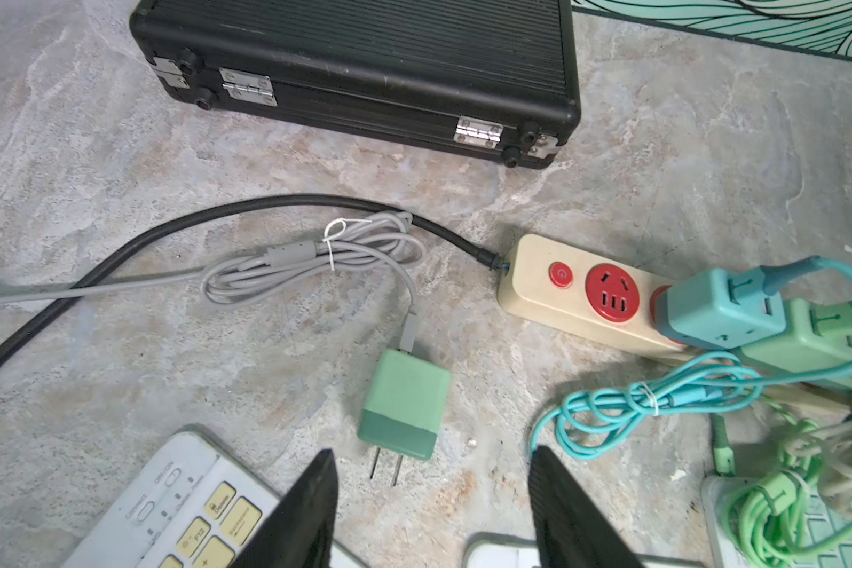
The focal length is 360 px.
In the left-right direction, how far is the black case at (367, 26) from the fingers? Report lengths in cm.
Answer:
4.6 cm to the left to line up with the black case at (367, 26).
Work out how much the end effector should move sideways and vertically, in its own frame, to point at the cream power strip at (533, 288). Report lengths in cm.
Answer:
The sideways and vertical offset from the gripper's axis to the cream power strip at (533, 288) is 6.3 cm to the right and 3.4 cm down.
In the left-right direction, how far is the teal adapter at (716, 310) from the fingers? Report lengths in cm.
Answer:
14.8 cm to the right to line up with the teal adapter at (716, 310).
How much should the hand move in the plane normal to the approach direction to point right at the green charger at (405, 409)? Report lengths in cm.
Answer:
To center the green charger at (405, 409) on the tool axis, the gripper moves 1.5 cm to the left and 6.7 cm down.
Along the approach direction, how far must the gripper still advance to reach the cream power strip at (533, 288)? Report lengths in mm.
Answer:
Around 134 mm to go.
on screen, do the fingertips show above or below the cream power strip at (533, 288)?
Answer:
The fingertips appear below the cream power strip at (533, 288) in the image.
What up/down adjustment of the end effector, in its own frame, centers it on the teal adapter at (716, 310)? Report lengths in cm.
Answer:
The up/down offset of the teal adapter at (716, 310) from the tool axis, in gripper coordinates, is 2.1 cm down.
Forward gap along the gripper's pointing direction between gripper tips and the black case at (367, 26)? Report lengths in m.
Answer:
0.228 m in the pointing direction.
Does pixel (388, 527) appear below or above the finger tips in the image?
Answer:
In the image, pixel (388, 527) is below the finger tips.
